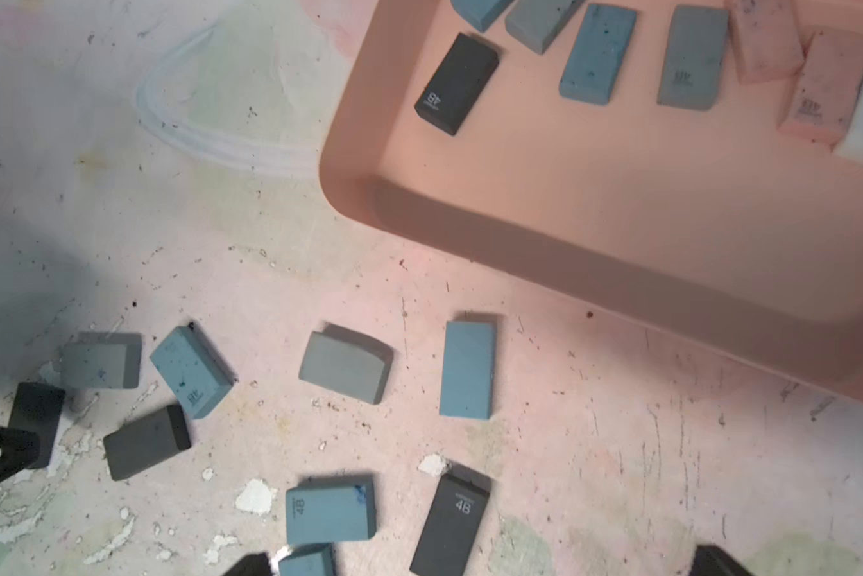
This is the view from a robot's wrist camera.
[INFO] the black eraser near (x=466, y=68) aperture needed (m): 0.026
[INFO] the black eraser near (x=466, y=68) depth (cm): 23.1
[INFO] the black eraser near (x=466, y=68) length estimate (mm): 50
